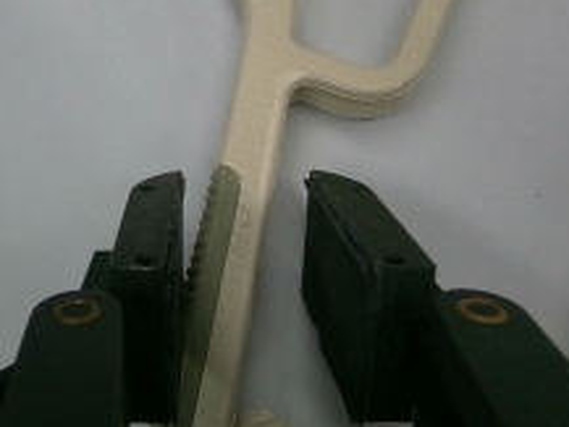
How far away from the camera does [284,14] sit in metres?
0.120

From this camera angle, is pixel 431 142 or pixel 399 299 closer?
pixel 399 299

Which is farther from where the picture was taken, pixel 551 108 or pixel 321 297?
pixel 551 108

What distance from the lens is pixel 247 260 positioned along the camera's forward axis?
0.096 metres

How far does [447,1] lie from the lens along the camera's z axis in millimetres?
124

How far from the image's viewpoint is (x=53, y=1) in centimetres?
12.8

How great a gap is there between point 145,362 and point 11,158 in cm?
6.9

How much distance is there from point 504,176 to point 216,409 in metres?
0.070

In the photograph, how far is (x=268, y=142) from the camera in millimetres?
112

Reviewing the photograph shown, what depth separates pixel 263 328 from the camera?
10.9cm

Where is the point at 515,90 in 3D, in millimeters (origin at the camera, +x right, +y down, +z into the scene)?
(45, -25, 121)

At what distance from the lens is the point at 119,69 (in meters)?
0.123

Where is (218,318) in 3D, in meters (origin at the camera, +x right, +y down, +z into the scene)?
(-0.012, 0.018, 0.101)

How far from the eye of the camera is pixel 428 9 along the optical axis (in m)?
0.123

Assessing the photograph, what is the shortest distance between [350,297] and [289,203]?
41 mm

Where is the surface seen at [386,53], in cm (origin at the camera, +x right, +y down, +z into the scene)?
(2.1, -3.4, 12.3)

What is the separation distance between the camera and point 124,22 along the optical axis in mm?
126

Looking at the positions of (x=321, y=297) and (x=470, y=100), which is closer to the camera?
(x=321, y=297)

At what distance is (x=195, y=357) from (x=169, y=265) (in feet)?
0.081

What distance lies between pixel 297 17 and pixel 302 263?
0.054 m
